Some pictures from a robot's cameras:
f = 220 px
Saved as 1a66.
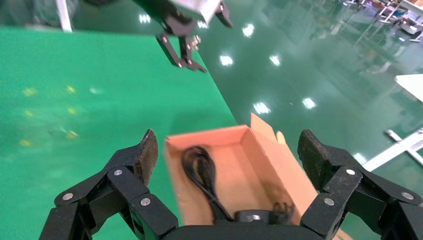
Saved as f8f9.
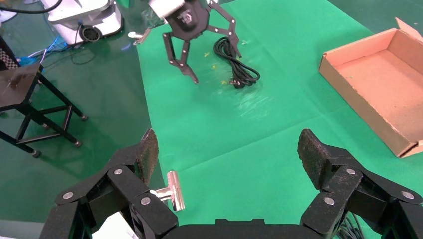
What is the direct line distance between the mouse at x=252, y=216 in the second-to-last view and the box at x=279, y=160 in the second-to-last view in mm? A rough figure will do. Somewhere around 150 millimeters.
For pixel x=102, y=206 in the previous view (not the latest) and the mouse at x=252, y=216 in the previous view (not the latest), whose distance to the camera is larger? That's the mouse at x=252, y=216 in the previous view (not the latest).
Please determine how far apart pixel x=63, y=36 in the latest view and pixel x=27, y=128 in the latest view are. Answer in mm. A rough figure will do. About 997 millimeters apart.
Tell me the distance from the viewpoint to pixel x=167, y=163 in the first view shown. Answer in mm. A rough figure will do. Its depth is about 411 millimeters.
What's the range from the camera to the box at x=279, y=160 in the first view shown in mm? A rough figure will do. Its depth is about 474 millimeters.
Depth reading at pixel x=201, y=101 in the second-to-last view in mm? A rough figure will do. Approximately 561 millimeters.
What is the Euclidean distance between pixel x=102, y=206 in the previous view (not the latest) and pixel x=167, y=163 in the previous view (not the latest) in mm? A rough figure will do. 322 millimeters or so.
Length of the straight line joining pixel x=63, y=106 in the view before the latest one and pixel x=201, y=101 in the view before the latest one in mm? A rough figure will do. The distance is about 300 millimeters.
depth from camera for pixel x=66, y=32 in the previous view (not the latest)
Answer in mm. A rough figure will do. About 568 millimeters from the camera.
